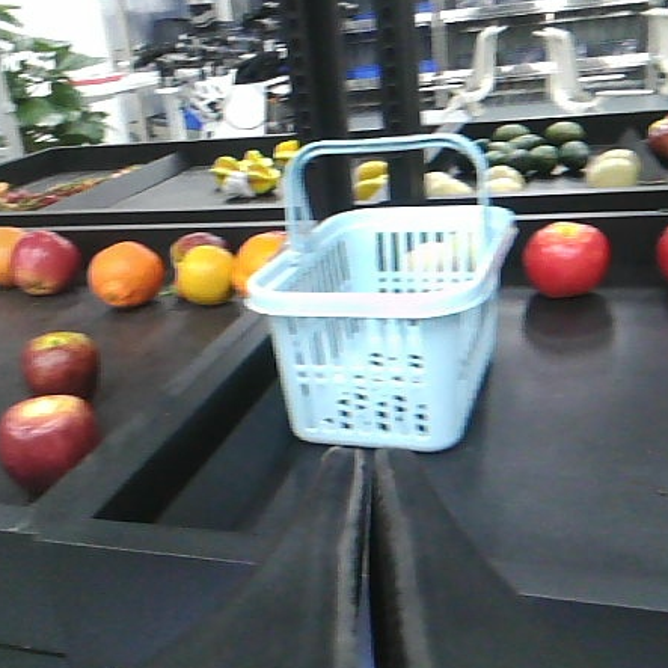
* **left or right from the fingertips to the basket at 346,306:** Left
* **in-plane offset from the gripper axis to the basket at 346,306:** Left: 1.1 centimetres and down: 12.1 centimetres
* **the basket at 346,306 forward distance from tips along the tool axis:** 42.3 centimetres
